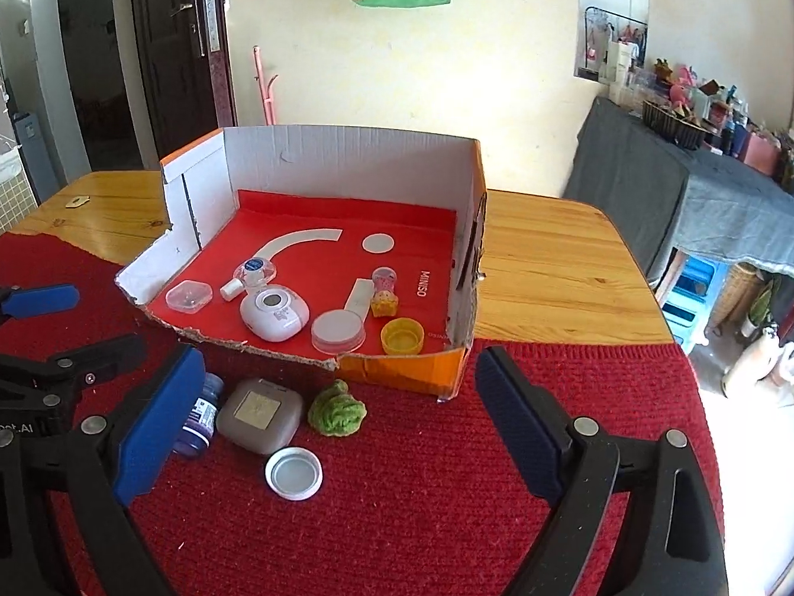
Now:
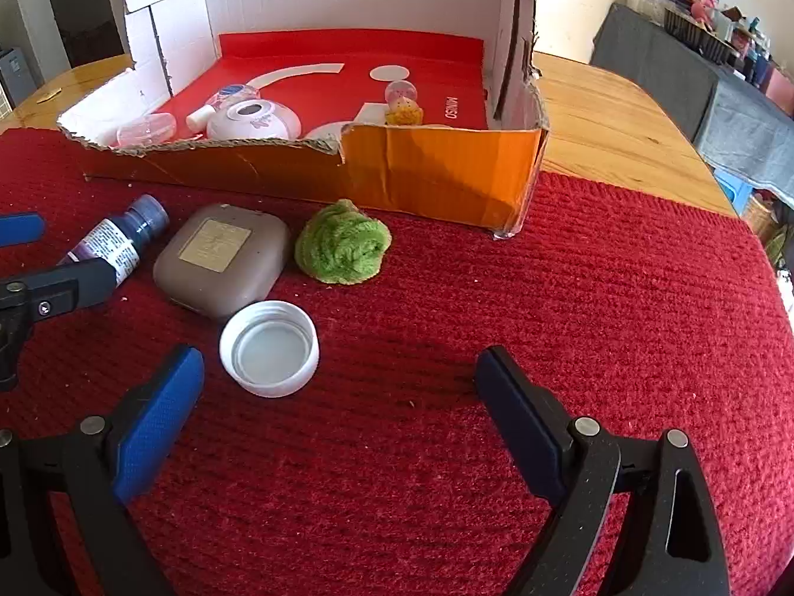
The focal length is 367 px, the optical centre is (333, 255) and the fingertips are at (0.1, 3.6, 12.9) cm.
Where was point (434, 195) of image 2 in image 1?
[395, 381]
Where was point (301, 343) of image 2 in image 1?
[312, 470]
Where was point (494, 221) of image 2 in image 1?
[437, 392]
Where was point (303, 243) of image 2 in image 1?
[312, 414]
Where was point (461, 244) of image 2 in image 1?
[414, 408]
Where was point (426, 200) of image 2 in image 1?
[391, 383]
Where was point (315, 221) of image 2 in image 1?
[320, 399]
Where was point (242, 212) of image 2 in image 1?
[273, 387]
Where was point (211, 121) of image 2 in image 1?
[243, 304]
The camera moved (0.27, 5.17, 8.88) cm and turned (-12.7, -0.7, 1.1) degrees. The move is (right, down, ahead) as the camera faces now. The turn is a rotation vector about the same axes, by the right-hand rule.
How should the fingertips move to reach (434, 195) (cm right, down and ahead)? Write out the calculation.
Match in image 1: (395, 381)
Lens distortion: too large to triangulate
Depth by eye ≈ 14.2 cm
Right of the camera ≈ 4.1 cm
Down from the camera ≈ -2.4 cm
From the fingertips = (right, down, depth) − fingertips = (4.1, -2.4, 14.2) − (0.1, 3.6, 12.9) = (4.0, -6.0, 1.3) cm
Would closing now pinch that exact spot? no
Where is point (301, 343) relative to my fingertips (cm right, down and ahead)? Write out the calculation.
Match in image 1: (312, 470)
Lens distortion: too large to triangulate
Depth by eye ≈ 11.7 cm
Right of the camera = (x − centre x) × depth ÷ focal length = (301 − 333) × 11.7 ÷ 367 = -1.0 cm
Down from the camera = (y − centre y) × depth ÷ focal length = (343 − 255) × 11.7 ÷ 367 = 2.8 cm
From the fingertips = (right, down, depth) − fingertips = (-1.0, 2.8, 11.7) − (0.1, 3.6, 12.9) = (-1.1, -0.8, -1.2) cm
Would closing now pinch that exact spot? maybe
